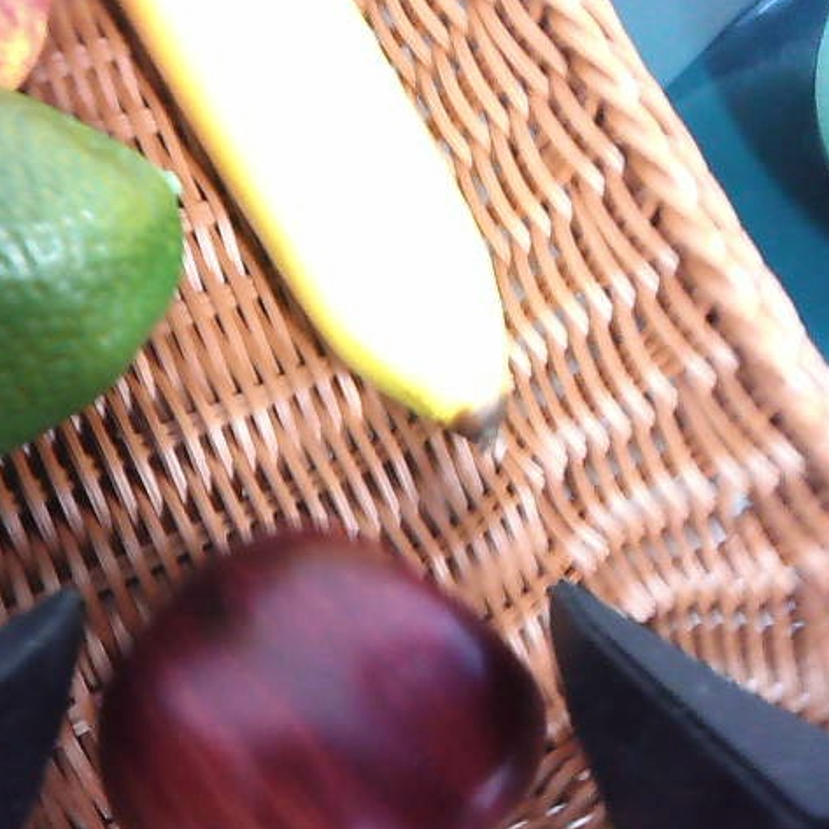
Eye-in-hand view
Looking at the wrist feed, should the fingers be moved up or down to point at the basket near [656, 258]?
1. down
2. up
2.
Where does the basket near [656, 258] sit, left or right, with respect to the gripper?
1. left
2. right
2.
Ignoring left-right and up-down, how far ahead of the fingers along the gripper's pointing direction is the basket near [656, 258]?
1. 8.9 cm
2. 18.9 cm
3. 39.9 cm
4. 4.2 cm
4.
